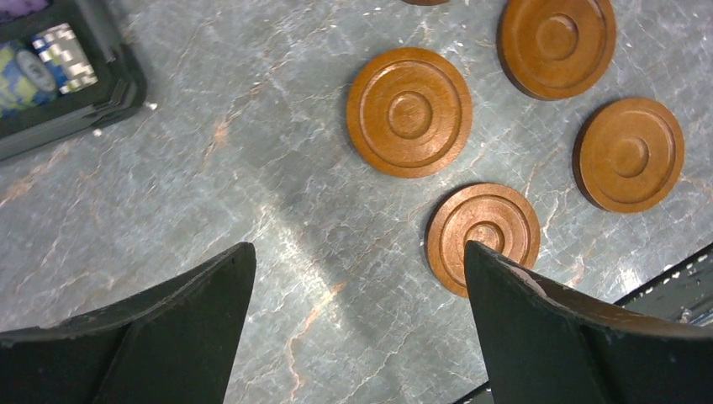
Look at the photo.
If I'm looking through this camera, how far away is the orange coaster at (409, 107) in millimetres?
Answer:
About 313 mm.
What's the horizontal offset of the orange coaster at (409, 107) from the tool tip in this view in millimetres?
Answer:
Right: 44 mm.
